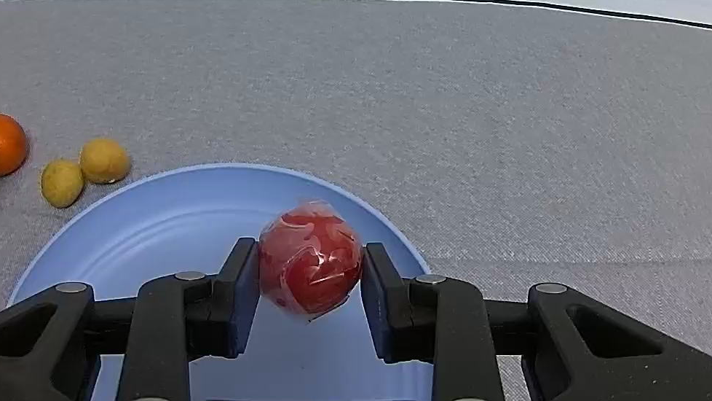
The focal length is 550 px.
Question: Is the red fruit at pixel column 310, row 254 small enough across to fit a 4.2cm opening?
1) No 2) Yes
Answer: 2

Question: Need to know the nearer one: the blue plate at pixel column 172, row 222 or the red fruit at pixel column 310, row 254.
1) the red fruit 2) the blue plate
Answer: 1

